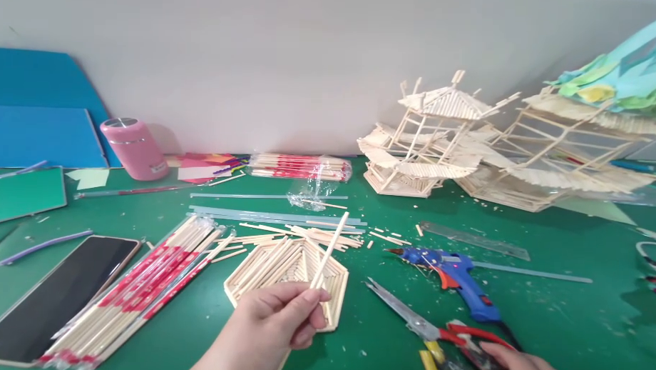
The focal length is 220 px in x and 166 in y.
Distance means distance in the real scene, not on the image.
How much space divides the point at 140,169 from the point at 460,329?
555 mm

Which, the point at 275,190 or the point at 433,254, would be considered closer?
the point at 433,254

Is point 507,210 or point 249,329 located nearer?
point 249,329

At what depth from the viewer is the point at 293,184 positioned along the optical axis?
0.442 m

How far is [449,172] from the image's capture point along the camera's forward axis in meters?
0.421

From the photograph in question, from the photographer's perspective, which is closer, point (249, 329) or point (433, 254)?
point (249, 329)

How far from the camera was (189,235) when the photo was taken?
0.983 feet

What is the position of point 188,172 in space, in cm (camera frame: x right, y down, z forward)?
(-28.9, -3.5, 42.1)

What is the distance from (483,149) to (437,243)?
265 millimetres

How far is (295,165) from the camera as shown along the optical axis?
48.7 cm

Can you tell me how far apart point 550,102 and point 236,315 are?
58.2 cm

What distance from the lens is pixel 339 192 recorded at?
1.549 feet

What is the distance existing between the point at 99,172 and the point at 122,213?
16.6cm

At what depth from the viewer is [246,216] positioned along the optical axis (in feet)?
1.199

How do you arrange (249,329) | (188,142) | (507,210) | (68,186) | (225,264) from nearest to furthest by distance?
(249,329) → (225,264) → (68,186) → (188,142) → (507,210)

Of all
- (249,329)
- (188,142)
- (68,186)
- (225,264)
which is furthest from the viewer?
(188,142)

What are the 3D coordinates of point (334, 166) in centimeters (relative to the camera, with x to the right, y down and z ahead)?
(1.0, -5.4, 50.7)

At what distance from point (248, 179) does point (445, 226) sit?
389 mm

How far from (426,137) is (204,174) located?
18.96 inches

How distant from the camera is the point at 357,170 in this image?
547 millimetres

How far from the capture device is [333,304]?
0.274m

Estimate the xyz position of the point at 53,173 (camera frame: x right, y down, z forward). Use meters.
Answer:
(-0.531, -0.031, 0.348)

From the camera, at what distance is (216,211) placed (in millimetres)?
356
